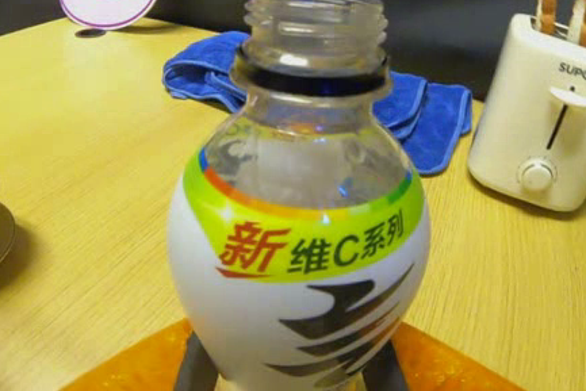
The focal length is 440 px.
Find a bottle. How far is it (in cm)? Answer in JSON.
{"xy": [299, 213], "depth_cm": 7.7}
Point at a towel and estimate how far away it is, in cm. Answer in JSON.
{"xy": [420, 111], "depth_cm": 49.1}
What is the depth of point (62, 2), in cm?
75.0
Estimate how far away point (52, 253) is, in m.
0.246
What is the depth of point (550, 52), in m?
0.306
